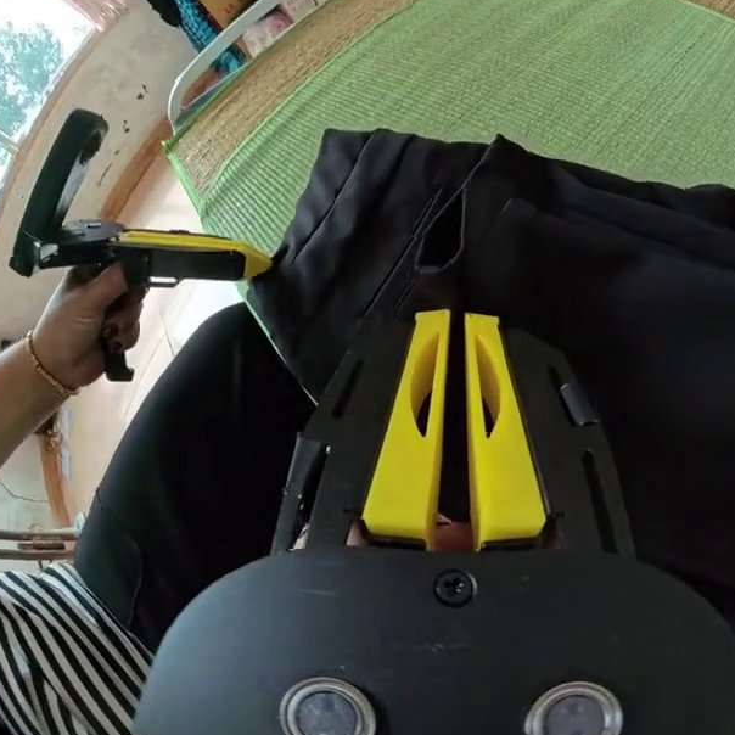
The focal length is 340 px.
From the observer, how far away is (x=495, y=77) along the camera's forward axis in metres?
0.254

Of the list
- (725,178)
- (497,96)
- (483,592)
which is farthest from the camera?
(497,96)

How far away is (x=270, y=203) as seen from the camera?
0.358 metres

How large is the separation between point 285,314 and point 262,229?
12.7 centimetres

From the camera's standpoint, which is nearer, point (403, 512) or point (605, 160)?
point (403, 512)

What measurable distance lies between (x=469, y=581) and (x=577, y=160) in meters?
0.295

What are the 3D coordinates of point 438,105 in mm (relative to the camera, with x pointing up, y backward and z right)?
(264, -279, 58)

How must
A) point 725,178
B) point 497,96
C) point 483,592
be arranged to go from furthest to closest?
point 497,96, point 725,178, point 483,592

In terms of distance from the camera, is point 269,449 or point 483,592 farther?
point 269,449

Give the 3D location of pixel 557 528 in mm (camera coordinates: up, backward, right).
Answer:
(-33, -56, 35)

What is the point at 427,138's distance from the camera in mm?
274

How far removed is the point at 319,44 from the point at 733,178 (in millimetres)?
613

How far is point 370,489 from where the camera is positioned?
7.1 cm

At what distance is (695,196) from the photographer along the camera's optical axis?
14.3 cm

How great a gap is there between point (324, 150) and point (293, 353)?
20.5 cm

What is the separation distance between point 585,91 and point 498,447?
1.129 feet

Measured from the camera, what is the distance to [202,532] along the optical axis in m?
0.266

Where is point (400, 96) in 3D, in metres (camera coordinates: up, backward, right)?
(0.294, -0.304, 0.020)

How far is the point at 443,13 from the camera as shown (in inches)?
12.06

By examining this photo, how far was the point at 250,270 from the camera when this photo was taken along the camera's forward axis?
304mm

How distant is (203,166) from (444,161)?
1.339 ft

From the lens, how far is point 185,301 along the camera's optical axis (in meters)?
1.361

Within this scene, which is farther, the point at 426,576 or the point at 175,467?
the point at 175,467
